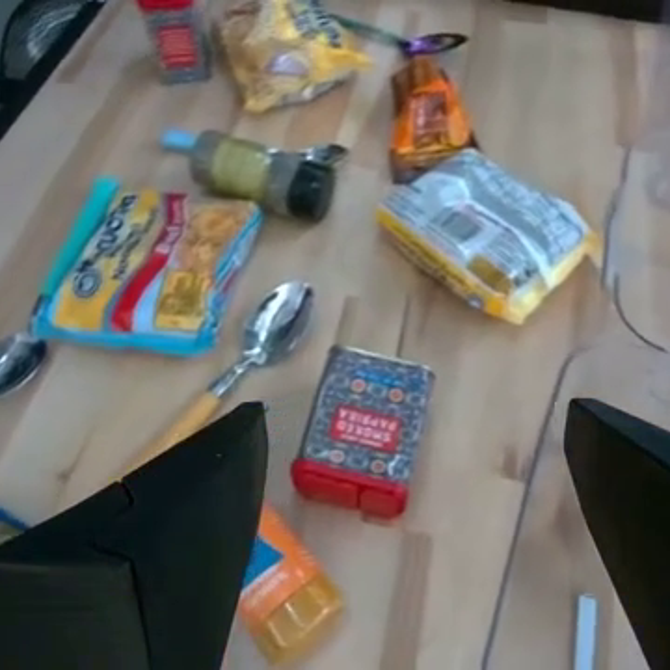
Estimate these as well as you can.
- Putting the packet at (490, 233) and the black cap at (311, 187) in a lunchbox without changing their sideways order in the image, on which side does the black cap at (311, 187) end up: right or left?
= left
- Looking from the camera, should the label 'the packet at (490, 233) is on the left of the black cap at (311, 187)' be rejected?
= yes
